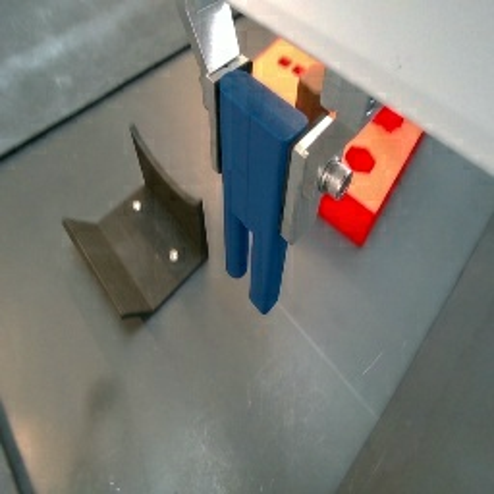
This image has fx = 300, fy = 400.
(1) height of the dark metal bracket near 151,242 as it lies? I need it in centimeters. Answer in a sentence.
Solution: It stands 6.1 cm high.
